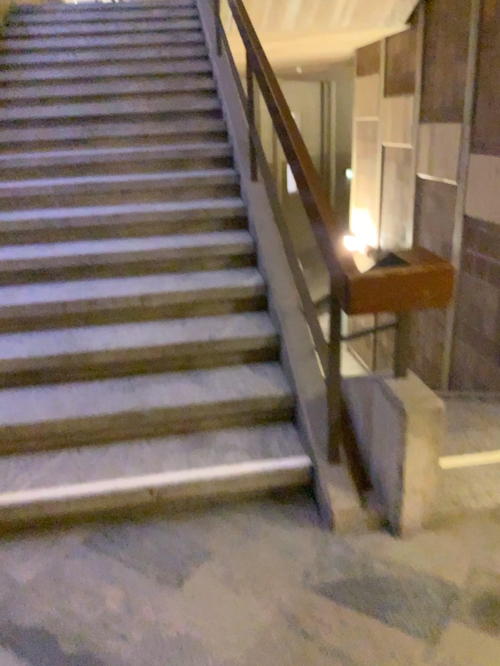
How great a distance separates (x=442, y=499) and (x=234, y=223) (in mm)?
1950

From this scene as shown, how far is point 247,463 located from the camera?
7.15 feet

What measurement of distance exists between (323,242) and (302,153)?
0.50m

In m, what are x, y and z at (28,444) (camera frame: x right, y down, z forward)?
(-0.91, 0.49, 2.31)

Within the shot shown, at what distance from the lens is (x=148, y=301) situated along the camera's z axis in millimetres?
2809

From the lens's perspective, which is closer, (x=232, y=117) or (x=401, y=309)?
(x=401, y=309)

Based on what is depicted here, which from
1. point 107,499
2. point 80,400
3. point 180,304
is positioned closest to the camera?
point 107,499

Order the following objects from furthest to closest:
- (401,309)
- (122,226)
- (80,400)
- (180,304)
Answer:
(122,226) > (180,304) > (80,400) > (401,309)

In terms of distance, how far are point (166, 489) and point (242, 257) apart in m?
1.46

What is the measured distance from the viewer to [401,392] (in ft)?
6.05

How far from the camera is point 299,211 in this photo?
233cm

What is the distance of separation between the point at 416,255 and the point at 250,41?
1.61 metres

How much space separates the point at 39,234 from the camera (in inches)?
128

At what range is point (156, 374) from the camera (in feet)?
8.18

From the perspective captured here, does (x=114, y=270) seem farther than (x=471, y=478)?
Yes

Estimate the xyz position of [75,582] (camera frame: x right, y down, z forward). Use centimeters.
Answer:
(-56, 83, 181)

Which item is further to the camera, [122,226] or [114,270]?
[122,226]

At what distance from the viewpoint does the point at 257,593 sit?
5.67 ft

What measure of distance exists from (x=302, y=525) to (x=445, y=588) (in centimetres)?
52

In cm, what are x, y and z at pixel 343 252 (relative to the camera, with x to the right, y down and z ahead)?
(30, -23, 174)

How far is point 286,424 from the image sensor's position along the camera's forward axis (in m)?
2.36

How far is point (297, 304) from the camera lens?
2.42 meters

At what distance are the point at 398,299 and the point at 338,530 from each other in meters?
0.87
